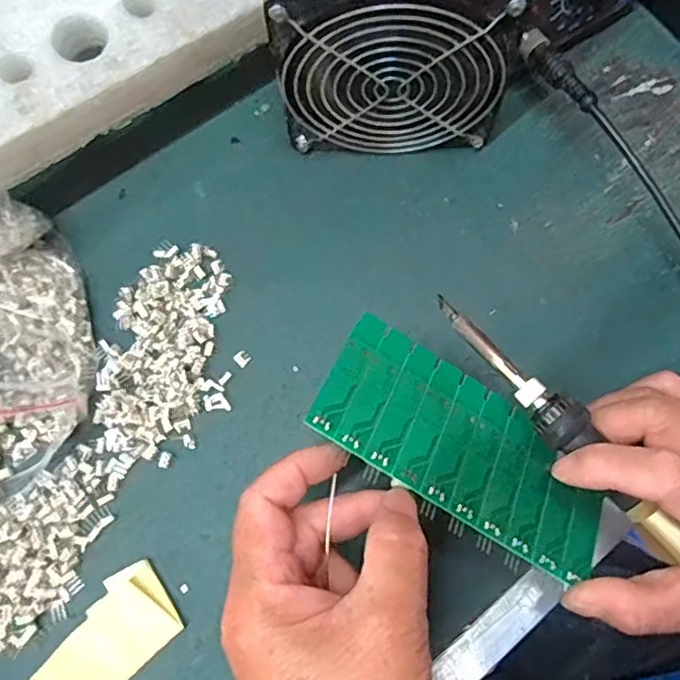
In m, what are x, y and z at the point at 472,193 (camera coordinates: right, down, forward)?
(0.079, -0.088, 0.359)

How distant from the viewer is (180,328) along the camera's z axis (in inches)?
13.34

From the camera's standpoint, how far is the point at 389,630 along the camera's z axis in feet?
0.67

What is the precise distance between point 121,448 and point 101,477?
0.055ft

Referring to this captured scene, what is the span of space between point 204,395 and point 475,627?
0.580ft

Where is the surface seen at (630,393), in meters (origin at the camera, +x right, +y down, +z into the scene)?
(0.131, 0.024, 0.275)

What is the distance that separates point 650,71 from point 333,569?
353 millimetres

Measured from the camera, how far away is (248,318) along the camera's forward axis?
34.3cm

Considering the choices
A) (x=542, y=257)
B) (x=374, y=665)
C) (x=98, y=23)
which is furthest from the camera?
(x=542, y=257)

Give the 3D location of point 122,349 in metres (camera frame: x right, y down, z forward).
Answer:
(-0.119, 0.005, 0.342)

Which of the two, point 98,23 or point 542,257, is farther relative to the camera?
point 542,257

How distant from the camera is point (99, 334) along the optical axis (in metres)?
0.34

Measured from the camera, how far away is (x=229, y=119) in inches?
14.93

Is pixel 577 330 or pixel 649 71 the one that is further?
pixel 649 71

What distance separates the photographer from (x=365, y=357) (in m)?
0.27

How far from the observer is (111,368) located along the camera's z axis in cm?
33.4

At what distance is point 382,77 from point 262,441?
19.9 cm

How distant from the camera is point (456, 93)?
1.029 feet

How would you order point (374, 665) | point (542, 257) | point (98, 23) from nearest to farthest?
point (374, 665)
point (98, 23)
point (542, 257)

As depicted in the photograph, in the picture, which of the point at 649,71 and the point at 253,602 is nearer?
the point at 253,602

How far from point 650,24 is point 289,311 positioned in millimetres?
301

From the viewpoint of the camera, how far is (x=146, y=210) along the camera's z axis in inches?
14.48

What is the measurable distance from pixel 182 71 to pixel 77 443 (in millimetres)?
203
